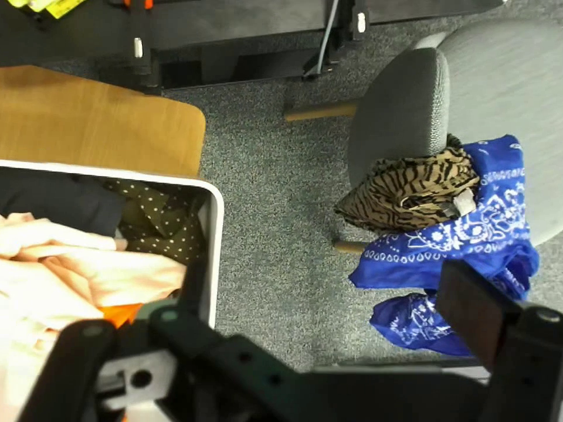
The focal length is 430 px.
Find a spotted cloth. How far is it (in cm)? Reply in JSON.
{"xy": [400, 203], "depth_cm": 48.5}
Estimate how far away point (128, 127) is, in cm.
57.5
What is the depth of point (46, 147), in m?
0.569
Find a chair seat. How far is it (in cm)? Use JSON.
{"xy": [521, 91], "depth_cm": 82.0}
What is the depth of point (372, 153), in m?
0.652
